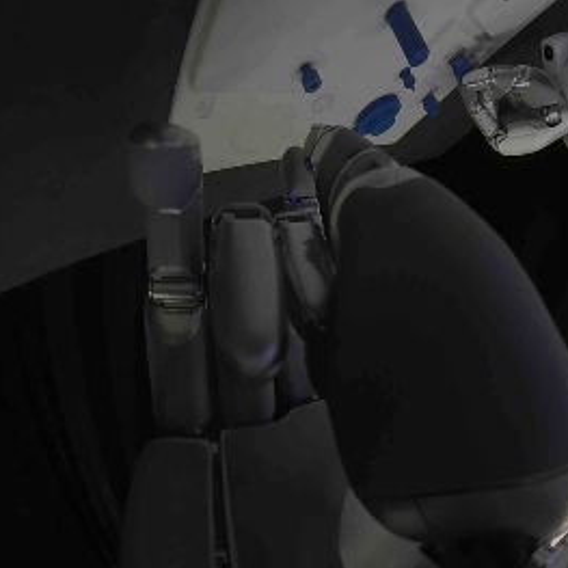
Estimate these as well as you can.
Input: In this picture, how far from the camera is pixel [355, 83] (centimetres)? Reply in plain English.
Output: Depth: 24.2 centimetres.
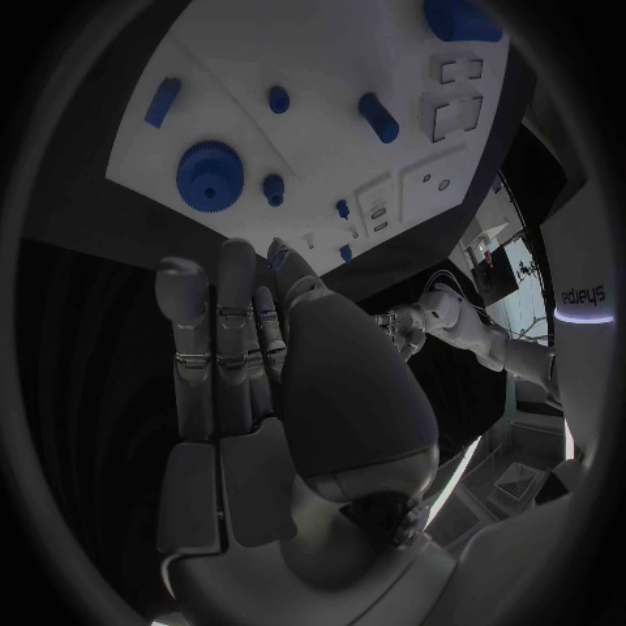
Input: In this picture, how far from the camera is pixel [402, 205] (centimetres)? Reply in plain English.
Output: Depth: 23.0 centimetres.
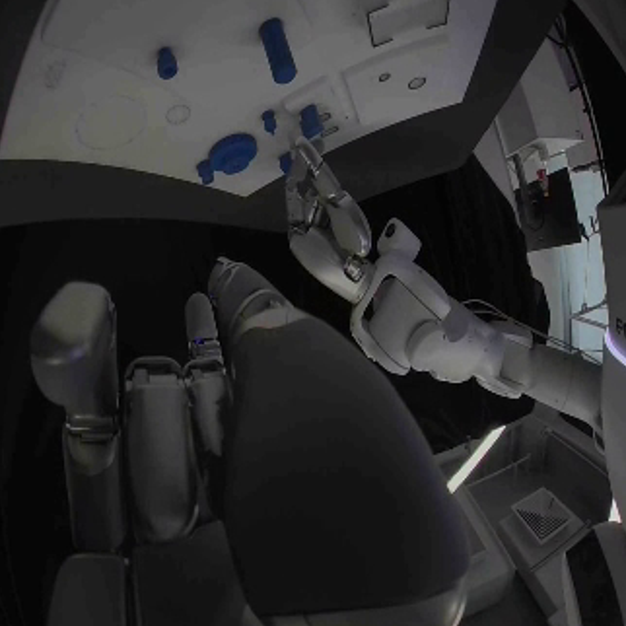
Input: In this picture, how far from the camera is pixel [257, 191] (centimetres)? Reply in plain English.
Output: Depth: 48.0 centimetres.
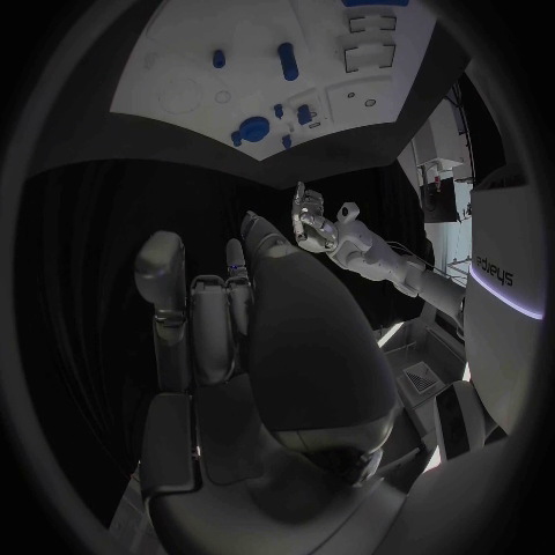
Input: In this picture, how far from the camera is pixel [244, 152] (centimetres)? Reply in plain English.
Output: Depth: 35.2 centimetres.
